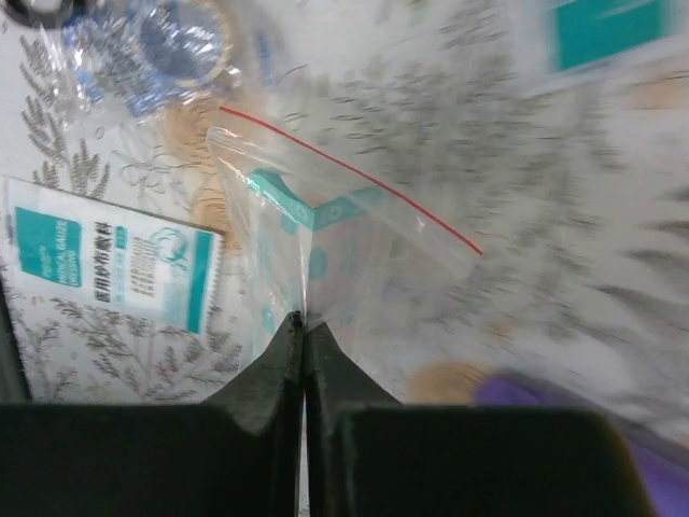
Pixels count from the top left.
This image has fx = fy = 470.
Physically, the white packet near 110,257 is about 10.2 cm in length.
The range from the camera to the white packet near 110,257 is 21.8 cm.
